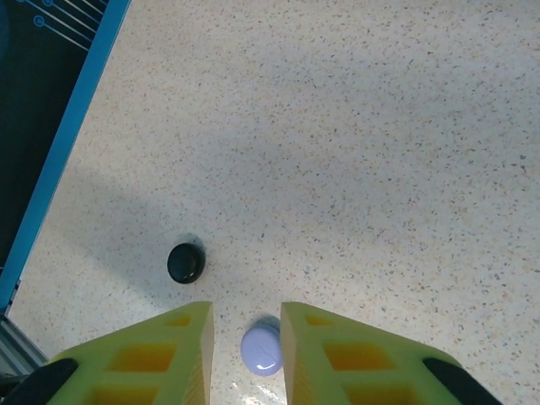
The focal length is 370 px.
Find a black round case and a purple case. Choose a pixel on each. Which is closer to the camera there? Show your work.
Black round case: pixel (186, 261), depth ≈ 44.5 cm
Purple case: pixel (263, 349), depth ≈ 37.6 cm
Comparison: 37.6 < 44.5
Answer: purple case
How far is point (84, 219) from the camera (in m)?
0.579
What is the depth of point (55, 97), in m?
0.665
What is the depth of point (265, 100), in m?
0.462
